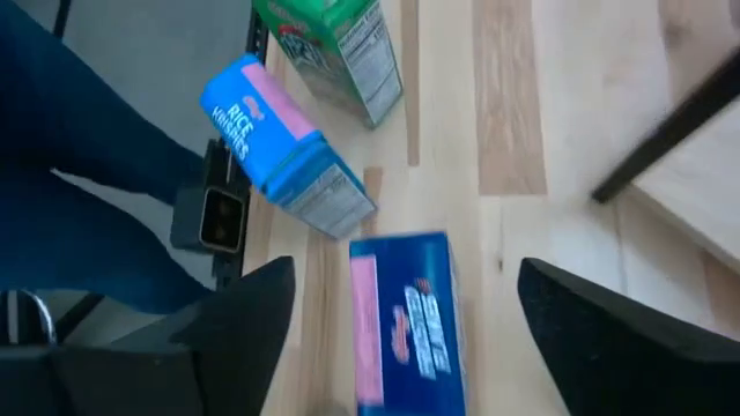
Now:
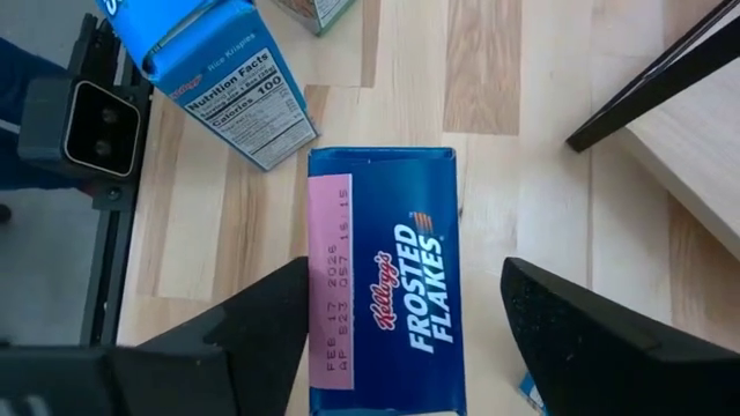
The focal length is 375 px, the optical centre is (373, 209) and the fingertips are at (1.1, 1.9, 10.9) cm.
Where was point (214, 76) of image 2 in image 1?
[302, 187]
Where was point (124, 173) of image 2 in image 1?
[234, 250]
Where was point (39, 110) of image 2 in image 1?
[185, 212]
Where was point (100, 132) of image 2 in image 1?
[219, 221]
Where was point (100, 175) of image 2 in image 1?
[219, 253]
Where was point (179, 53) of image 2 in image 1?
[282, 180]
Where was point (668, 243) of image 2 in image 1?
[705, 284]
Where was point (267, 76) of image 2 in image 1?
[336, 179]
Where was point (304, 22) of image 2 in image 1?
[359, 120]
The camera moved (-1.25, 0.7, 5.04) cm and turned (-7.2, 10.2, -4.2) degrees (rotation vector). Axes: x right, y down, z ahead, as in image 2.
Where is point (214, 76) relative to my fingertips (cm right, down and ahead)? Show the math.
Same point in image 1: (302, 187)
Lens distortion: small
With the camera's turn undone = (302, 187) rotated by (7.2, -10.2, 4.2) degrees = (232, 128)
Parallax in y = 128 - 76 = 52 px
Pixels from centre = 128 - 209 = -81 px
Depth = (focal length * move down - pixels from centre * move ahead) / parallax = (375 * 0.7 - (-81) * 5.04) / 52 = (262.5 - (-408.24)) / 52 = 670.74 / 52 = 12.9 cm
Right of the camera = (x - centre x) * depth / focal length = (214 - 373) * 12.9 / 375 = -5.5 cm
Down from the camera = (y - centre y) * depth / focal length = (76 - 209) * 12.9 / 375 = -4.6 cm
From the fingertips = (right, down, depth) - fingertips = (-5.5, -4.6, 12.9) - (1.1, 1.9, 10.9) = (-6.6, -6.5, 2.0) cm
Would the fingertips close on that exact spot? no
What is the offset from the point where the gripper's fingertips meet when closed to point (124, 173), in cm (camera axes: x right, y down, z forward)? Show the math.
Same point in image 1: (234, 250)
Lens distortion: small, but the point shifts too little to triangulate reliably
Depth ≈ 21.4 cm
Right of the camera ≈ -14.4 cm
Down from the camera ≈ -2.0 cm
From the fingertips = (right, down, depth) - fingertips = (-14.4, -2.0, 21.4) - (1.1, 1.9, 10.9) = (-15.5, -3.9, 10.5) cm
Would the fingertips close on that exact spot? no
